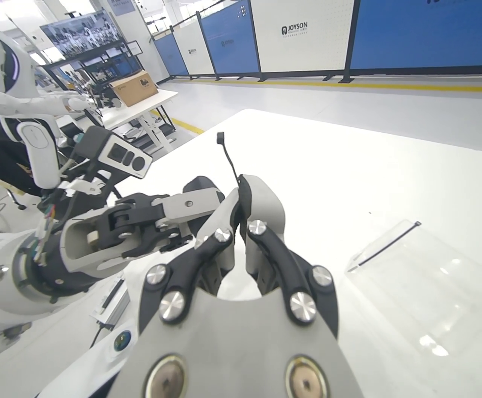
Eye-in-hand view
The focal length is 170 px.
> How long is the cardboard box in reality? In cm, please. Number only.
30.2
